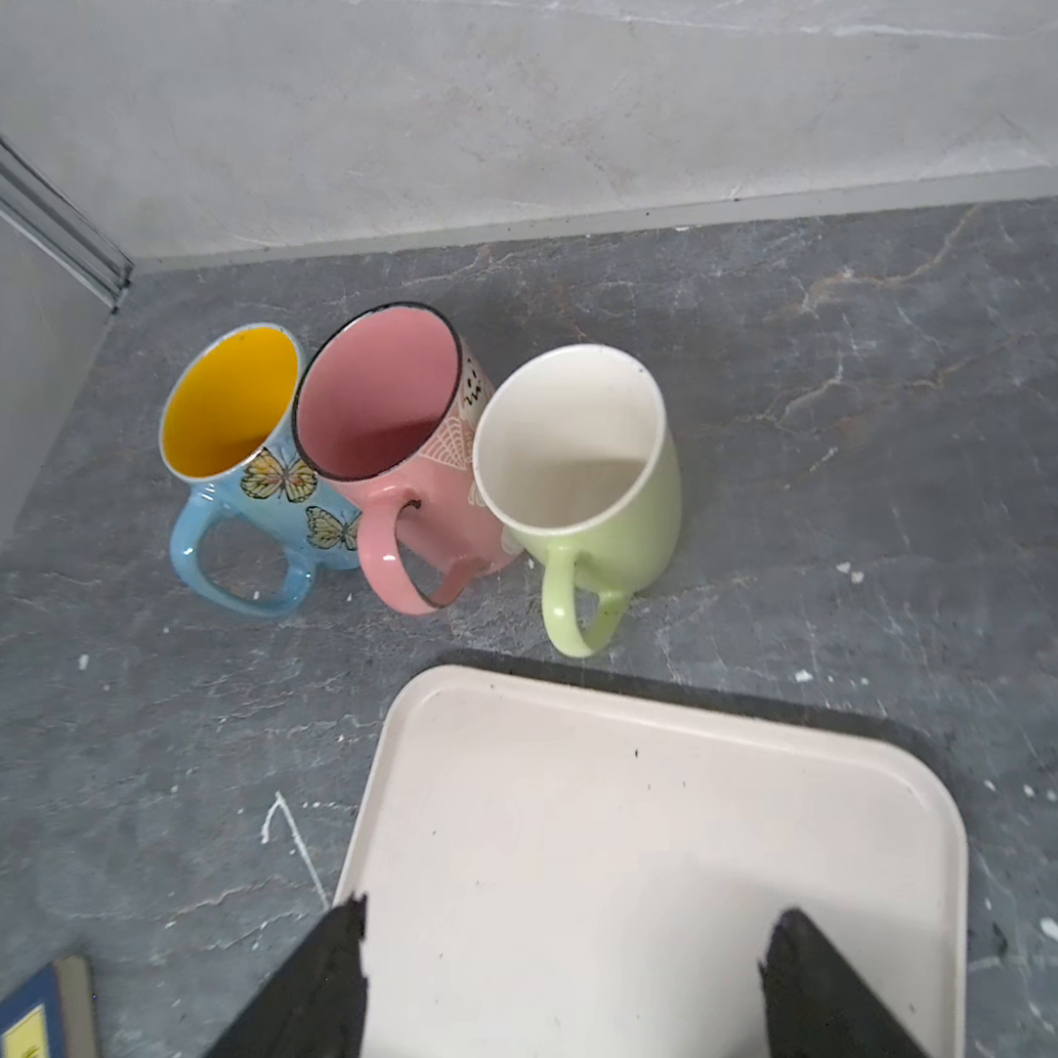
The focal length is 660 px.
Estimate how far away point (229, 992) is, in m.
0.337
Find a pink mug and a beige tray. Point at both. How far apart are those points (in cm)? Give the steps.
Pink mug: at (395, 388), depth ≈ 33.3 cm
Beige tray: at (590, 840), depth ≈ 30.6 cm
Difference in the image plane ≈ 22.6 cm
Depth difference = 33.3 - 30.6 = 2.7 cm
Straight-line distance = sqrt(difference in the image plane^2 + depth difference^2) = sqrt(22.6^2 + 2.7^2) = 22.8 cm
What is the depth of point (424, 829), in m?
0.333
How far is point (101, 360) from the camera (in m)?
0.584
